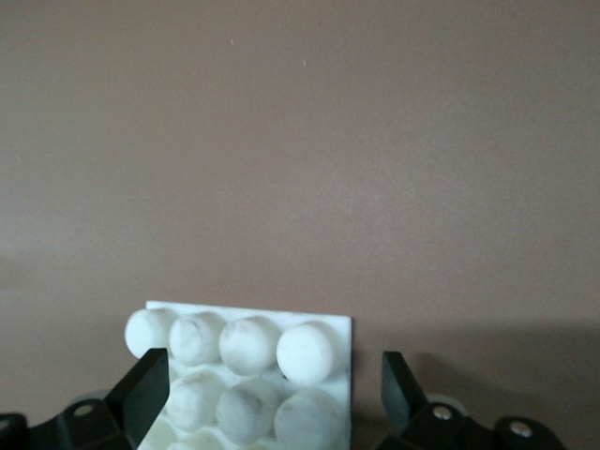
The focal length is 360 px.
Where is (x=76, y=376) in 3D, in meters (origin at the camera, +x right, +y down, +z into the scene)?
(-0.156, 0.104, 0.248)

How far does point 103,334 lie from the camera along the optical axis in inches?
9.59

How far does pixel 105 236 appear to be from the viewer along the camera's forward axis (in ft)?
0.838

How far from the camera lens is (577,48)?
0.156 metres

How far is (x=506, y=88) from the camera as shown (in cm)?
16.5

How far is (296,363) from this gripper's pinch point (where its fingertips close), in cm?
0.9

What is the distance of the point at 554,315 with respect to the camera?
5.75 inches

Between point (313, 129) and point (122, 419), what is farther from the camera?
point (313, 129)

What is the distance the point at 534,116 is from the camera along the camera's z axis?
0.520 ft

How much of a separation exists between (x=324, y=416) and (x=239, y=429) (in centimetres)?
4.1

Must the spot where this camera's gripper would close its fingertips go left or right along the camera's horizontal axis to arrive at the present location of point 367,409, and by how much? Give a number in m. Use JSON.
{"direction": "right", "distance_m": 0.042}

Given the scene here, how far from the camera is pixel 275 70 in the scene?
0.217 meters

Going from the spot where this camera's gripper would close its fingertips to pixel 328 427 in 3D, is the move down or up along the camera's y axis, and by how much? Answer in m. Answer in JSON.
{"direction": "down", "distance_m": 0.028}

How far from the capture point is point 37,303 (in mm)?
276

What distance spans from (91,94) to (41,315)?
175 mm

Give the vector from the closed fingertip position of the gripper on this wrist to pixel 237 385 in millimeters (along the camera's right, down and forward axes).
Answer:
(-21, 19, 16)

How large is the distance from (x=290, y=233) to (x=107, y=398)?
0.371 feet

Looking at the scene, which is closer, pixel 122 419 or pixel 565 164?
pixel 122 419

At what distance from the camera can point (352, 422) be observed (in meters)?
0.173

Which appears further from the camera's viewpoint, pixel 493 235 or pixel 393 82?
pixel 393 82

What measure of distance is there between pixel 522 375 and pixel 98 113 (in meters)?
0.315

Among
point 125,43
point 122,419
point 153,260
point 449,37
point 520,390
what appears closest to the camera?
point 122,419

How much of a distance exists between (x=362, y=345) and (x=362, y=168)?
0.290ft

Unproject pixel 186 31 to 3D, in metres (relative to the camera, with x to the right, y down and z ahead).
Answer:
(-0.081, -0.136, 0.250)

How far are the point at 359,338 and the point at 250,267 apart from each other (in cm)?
7.1

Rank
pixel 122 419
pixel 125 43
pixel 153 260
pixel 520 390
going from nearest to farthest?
pixel 122 419
pixel 520 390
pixel 153 260
pixel 125 43

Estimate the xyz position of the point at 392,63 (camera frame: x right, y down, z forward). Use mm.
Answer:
(47, -85, 188)
